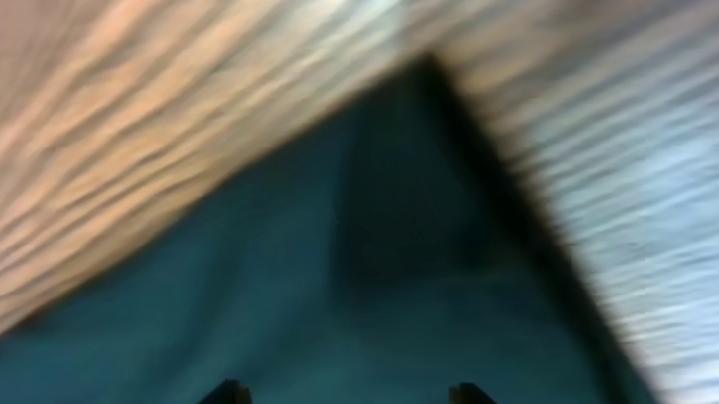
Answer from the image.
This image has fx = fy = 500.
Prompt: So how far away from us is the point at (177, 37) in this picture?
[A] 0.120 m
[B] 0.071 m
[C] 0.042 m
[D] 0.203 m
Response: A

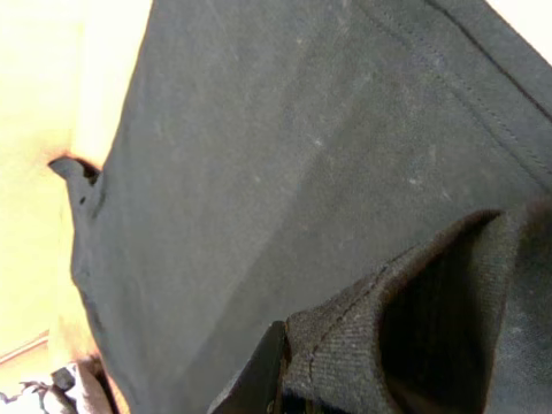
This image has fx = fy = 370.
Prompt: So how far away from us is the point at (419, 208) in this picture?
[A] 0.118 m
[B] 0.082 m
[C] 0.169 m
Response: C

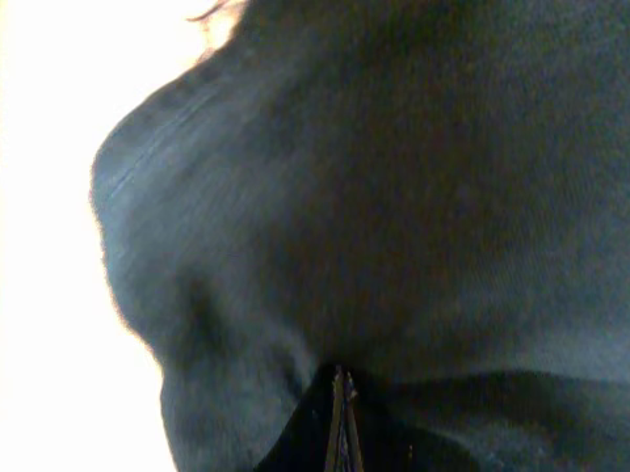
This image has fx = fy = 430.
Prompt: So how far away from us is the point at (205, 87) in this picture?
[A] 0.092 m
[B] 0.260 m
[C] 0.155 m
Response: A

